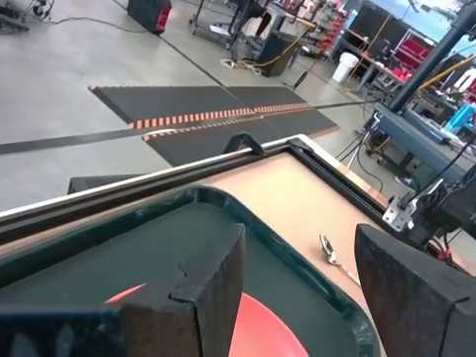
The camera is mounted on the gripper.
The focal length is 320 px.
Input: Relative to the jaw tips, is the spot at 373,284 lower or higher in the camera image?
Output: lower
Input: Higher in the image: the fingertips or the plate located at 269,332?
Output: the fingertips
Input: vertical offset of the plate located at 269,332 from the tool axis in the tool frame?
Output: 8.9 in down
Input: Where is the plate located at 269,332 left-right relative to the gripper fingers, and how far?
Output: 0.5 in to the left
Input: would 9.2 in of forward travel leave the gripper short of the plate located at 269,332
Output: no
